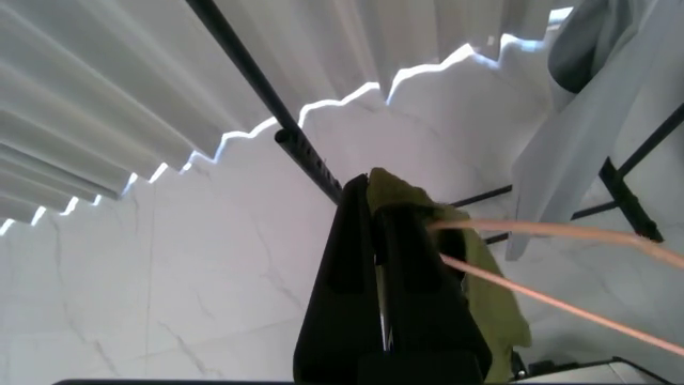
- As seen in the photo, which lies farther from the camera: pixel <111, 68> or pixel <80, 190>?
= pixel <80, 190>
- Give the depth of pixel <32, 360> relative to the camera. In centimetres, please.
= 141
- does the camera sit more than 200 cm from pixel <80, 301>
= No
- Guess how far pixel <223, 183> is from the lens. In centimetres, please.
= 146
- Between pixel <32, 360> and pixel <282, 178>, what's the distance, in centimetres?
= 127
- I want to know how far pixel <282, 178> is from the camera. In centimetres, please.
= 139
- What's the distance to pixel <188, 255> from the camera position, in centimetres?
= 138
